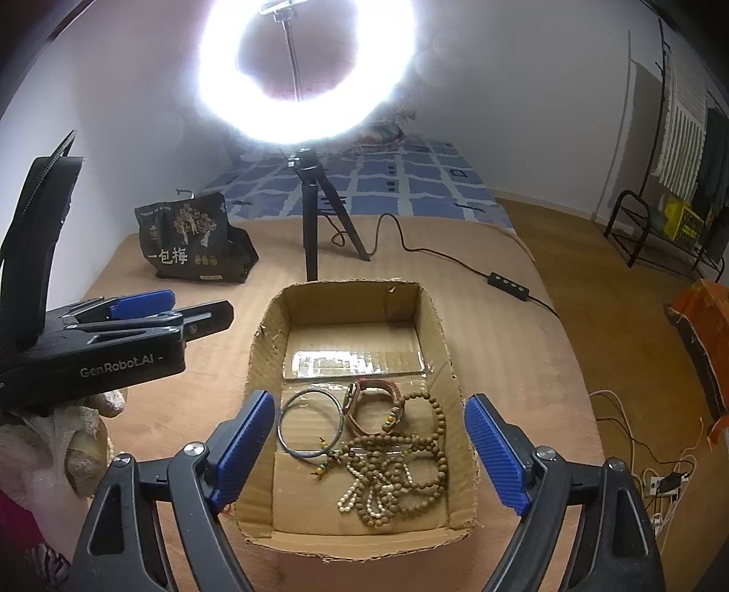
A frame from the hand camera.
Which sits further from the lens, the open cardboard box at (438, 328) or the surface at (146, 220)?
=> the surface at (146, 220)
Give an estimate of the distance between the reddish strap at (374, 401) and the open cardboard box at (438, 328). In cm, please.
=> 9.7 cm
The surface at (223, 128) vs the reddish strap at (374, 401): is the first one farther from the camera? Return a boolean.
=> true
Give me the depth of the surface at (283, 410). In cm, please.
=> 26.3 cm
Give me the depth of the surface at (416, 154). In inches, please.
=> 39.9 in
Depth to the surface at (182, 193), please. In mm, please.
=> 750 mm
